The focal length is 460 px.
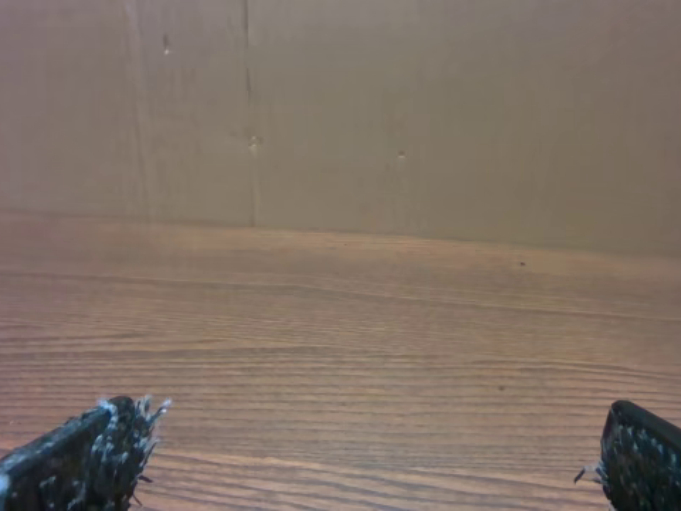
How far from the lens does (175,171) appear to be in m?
0.634

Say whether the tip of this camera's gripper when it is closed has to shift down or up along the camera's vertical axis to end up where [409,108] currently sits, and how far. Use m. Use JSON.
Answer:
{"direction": "up", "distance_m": 0.217}

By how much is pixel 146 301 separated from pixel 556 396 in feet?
1.279

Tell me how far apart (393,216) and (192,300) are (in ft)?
0.932

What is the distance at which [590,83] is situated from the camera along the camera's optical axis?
52.8 cm

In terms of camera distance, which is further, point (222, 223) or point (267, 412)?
point (222, 223)

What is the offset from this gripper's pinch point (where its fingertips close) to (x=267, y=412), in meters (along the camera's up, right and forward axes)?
(-0.080, -0.061, 0.248)

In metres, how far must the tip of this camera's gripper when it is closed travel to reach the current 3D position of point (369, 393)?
0.274

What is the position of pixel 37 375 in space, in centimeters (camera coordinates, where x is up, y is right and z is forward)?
(-9.4, -23.5, 37.9)

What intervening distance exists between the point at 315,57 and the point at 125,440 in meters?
0.539

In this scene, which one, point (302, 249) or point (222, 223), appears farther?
point (222, 223)

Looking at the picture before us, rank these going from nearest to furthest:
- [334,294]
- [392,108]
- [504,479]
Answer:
1. [504,479]
2. [334,294]
3. [392,108]

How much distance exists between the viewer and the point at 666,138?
0.543 m

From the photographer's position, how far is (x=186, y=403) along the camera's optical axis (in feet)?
1.150

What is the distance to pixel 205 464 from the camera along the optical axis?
0.990 feet

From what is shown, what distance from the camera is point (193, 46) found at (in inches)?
22.31

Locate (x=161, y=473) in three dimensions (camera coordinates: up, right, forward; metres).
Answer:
(-0.136, -0.111, 0.297)

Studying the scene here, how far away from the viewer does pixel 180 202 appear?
65.2cm

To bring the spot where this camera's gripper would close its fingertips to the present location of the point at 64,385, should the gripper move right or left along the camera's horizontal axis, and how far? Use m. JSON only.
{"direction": "left", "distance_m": 0.217}

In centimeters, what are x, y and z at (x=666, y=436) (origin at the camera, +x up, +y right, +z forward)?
(-3.1, 5.5, 7.3)

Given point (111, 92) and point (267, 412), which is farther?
point (111, 92)

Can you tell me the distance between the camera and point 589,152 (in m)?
0.562

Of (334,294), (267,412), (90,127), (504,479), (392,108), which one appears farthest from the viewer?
(90,127)

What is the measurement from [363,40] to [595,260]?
1.329 feet

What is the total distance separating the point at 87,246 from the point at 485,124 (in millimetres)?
514

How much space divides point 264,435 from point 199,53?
1.501 ft

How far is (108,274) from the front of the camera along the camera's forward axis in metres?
0.525
